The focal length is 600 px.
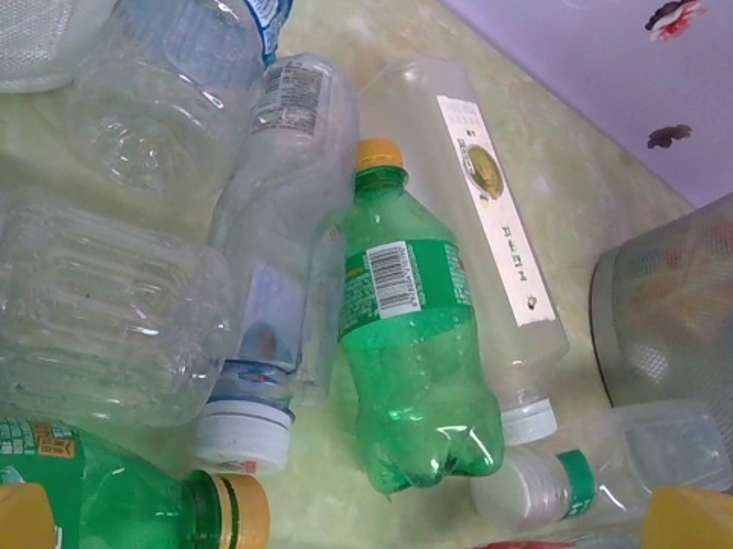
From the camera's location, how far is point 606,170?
0.555 metres

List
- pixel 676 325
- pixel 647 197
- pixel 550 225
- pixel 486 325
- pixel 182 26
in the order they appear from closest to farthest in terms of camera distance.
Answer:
1. pixel 182 26
2. pixel 486 325
3. pixel 676 325
4. pixel 550 225
5. pixel 647 197

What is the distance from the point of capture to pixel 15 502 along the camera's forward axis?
0.264ft

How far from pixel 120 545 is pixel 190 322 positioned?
0.203 feet

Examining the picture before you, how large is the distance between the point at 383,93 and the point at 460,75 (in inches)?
1.81

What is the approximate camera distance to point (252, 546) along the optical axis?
18.1 centimetres

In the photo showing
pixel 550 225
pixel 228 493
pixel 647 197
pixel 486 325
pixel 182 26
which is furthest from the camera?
pixel 647 197

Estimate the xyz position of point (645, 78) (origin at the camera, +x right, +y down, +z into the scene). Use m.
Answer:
(0.258, -0.182, 0.568)

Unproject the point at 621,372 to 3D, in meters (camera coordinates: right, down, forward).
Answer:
(0.174, 0.067, 0.412)

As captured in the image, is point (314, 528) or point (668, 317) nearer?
point (314, 528)

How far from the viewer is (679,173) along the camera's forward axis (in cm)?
67.5

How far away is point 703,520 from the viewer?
0.079 meters

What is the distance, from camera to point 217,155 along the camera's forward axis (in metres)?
0.222

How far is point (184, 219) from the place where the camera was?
0.825 ft

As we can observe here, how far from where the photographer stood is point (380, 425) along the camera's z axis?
0.240m

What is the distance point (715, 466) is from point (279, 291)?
0.938 ft

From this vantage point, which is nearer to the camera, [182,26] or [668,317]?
[182,26]

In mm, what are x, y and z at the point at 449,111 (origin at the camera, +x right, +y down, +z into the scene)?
(42, -83, 308)

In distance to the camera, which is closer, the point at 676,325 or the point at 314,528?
the point at 314,528

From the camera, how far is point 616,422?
326 mm

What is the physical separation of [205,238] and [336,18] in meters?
0.193

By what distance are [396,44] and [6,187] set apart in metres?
0.277

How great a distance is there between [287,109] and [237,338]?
104 millimetres
